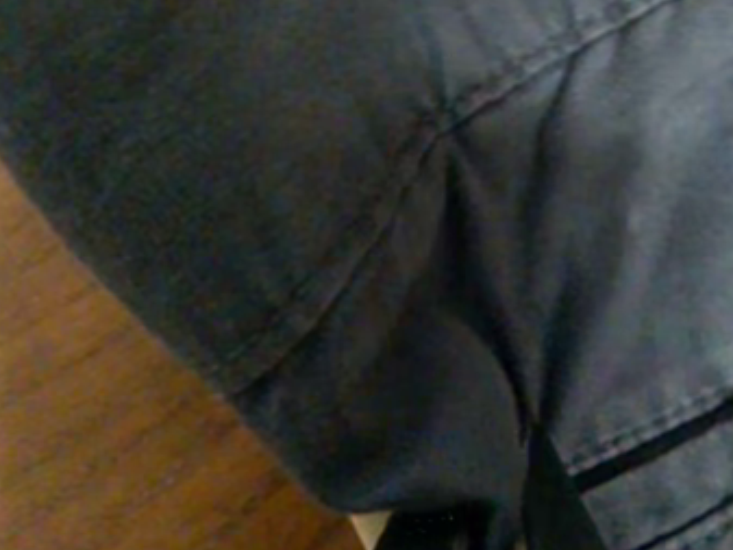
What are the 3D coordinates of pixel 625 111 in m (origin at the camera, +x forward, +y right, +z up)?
(0.100, 0.039, 0.024)

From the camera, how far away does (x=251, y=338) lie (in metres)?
0.102

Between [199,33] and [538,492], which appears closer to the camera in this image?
[538,492]

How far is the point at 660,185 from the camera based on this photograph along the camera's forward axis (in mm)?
97

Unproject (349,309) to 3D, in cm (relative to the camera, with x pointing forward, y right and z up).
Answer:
(10.0, -0.2, -0.5)

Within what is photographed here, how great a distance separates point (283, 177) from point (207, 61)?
0.83 inches

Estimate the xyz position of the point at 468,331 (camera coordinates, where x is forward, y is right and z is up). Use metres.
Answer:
(0.099, 0.015, -0.008)

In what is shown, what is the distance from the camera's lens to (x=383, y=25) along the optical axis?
0.106m

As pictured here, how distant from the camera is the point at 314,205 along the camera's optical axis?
4.04 inches

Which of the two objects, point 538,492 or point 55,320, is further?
point 55,320

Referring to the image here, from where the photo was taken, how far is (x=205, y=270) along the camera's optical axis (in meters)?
0.104

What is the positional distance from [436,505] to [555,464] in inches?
0.62

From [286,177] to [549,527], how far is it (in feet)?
0.195

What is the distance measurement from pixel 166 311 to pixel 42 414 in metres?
0.021

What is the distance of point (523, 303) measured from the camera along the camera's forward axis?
0.099m

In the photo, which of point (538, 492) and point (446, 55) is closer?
point (538, 492)

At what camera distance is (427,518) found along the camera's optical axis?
0.076m

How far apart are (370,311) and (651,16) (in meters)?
0.063

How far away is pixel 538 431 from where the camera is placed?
0.092m

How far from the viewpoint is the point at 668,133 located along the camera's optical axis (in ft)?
0.322
